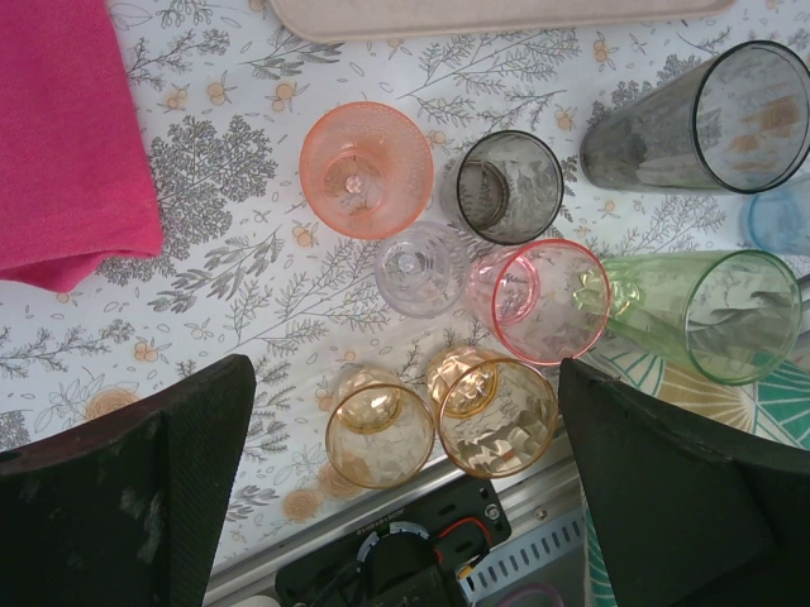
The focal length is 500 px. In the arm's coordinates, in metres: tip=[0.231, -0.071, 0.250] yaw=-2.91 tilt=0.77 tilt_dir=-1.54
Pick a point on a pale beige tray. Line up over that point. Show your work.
Pale beige tray: pixel (317, 19)
Going straight down, the gripper lands at: (351, 291)
Gap right in the picture ~ -0.021 m
Gap up in the picture ~ 0.197 m
Picture right, in the arm's axes = (cos(yaw), sin(yaw)) = (cos(-2.91), sin(-2.91)) = (-0.973, -0.230)
Picture up, in the arm's axes = (-sin(yaw), cos(yaw)) = (0.230, -0.973)
Move = gap right * picture right + gap up * picture up = -0.021 * (-0.973, -0.230) + 0.197 * (0.230, -0.973) = (0.066, -0.187) m
Target = tip + move = (0.231, -0.071) + (0.066, -0.187) = (0.297, -0.258) m
Distance to move = sqrt(0.066**2 + (-0.187)**2) = 0.198 m
Lined up before the move (within 0.02 m)? 0.198 >= 0.02, so no
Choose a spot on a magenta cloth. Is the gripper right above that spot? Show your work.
Magenta cloth: pixel (77, 190)
Going straight down, the gripper lands at: (351, 291)
Gap right in the picture ~ -0.177 m
Gap up in the picture ~ 0.074 m
Picture right, in the arm's axes = (cos(yaw), sin(yaw)) = (cos(-2.91), sin(-2.91)) = (-0.973, -0.230)
Picture up, in the arm's axes = (-sin(yaw), cos(yaw)) = (0.230, -0.973)
Move = gap right * picture right + gap up * picture up = -0.177 * (-0.973, -0.230) + 0.074 * (0.230, -0.973) = (0.189, -0.031) m
Target = tip + move = (0.231, -0.071) + (0.189, -0.031) = (0.420, -0.102) m
Distance to move = sqrt(0.189**2 + (-0.031)**2) = 0.192 m
Lined up (within 0.02 m)? 0.192 >= 0.02, so no
